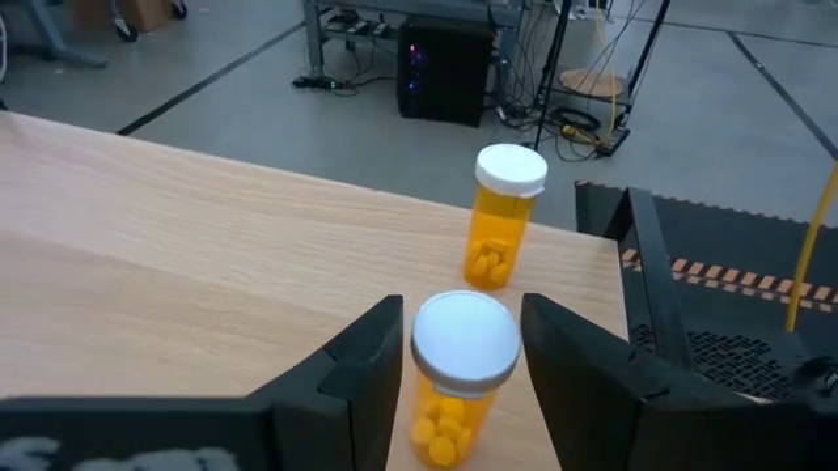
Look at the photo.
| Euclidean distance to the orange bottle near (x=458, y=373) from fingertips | 2.6 centimeters |
